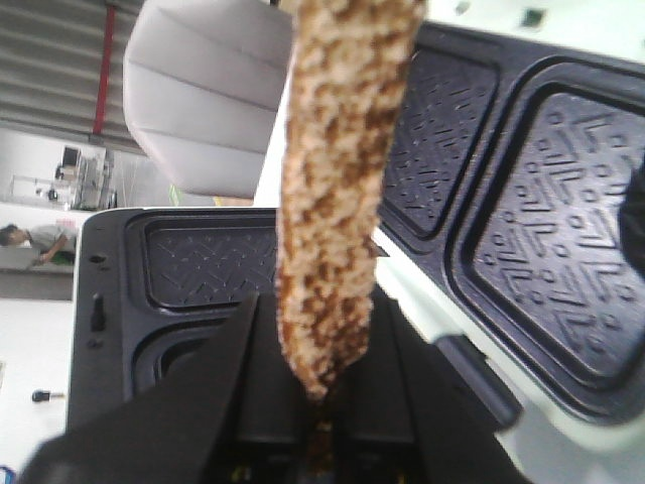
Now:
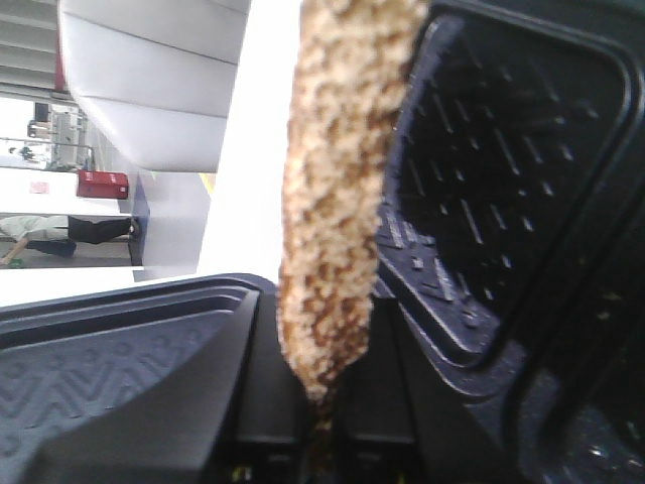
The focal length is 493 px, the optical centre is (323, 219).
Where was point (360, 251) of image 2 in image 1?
moved
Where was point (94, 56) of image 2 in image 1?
[151, 97]
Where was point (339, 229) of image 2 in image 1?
moved
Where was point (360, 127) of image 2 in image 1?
moved
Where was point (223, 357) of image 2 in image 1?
on the gripper
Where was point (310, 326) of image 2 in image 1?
moved
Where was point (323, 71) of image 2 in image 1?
moved
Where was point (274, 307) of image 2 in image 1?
on the gripper
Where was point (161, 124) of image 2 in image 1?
[203, 156]
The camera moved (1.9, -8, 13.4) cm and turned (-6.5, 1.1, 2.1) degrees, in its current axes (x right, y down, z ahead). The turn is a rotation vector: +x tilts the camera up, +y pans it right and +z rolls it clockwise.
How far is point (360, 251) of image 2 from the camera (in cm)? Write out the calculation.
In image 1: it moved, so can't triangulate
Estimated depth ≈ 7.5 cm
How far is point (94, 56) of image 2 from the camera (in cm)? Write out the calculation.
In image 1: (151, 97)
Lens distortion: small
Without the rotation = (151, 97) rotated by (6.5, -1.1, -2.1) degrees = (128, 42)
Disparity in x = 128 - 94 = 34 px
Pixels from centre = 128 - 323 = -195 px
Depth = (focal length × move right - pixels from centre × move ahead) / disparity = (493 × 1.9 - (-195) × 13.4) / 34 = (936.7 - (-2613)) / 34 = 3549.7 / 34 = 104.4 cm
